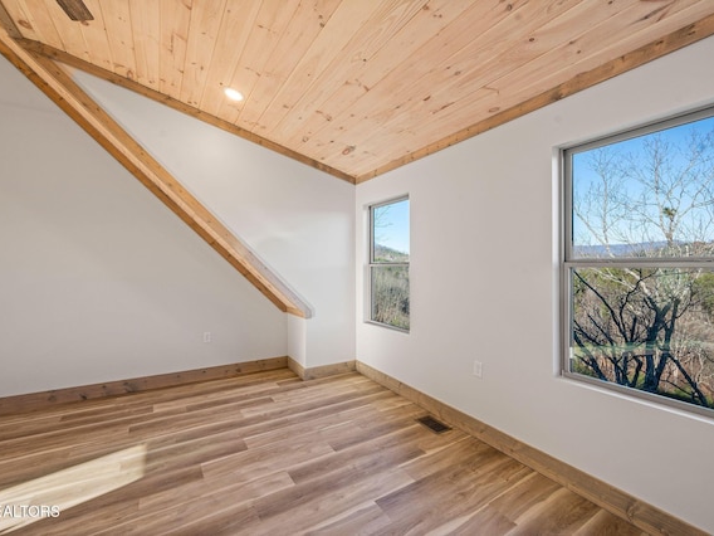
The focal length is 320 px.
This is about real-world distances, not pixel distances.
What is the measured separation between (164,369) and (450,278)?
3065mm

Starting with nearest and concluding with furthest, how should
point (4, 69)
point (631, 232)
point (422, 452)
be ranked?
1. point (631, 232)
2. point (422, 452)
3. point (4, 69)

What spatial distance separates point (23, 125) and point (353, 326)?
3.66m

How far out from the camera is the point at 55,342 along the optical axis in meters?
2.88

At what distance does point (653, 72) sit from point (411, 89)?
3.87ft

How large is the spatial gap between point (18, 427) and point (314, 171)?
3321 mm

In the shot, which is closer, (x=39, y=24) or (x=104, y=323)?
(x=39, y=24)

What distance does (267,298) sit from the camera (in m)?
3.94

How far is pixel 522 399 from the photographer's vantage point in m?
2.13

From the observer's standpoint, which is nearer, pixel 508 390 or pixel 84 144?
pixel 508 390

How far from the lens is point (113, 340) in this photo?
3.12 metres

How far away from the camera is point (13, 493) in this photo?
68.0 inches

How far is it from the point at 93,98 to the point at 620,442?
3.99 meters

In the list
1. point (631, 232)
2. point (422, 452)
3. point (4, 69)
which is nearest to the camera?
point (631, 232)

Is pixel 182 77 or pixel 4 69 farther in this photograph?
pixel 4 69

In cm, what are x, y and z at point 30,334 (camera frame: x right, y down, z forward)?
(-292, 59, 278)

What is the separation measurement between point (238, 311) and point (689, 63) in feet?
12.9

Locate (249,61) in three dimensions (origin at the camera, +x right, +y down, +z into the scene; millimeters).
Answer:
(-662, -1267, 1945)

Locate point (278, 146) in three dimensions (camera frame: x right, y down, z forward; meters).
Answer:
(-0.78, -1.20, 3.14)

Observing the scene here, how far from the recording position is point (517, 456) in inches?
83.8

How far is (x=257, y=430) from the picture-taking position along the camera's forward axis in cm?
245

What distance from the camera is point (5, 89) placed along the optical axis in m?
2.68

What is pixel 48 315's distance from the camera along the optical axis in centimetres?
286
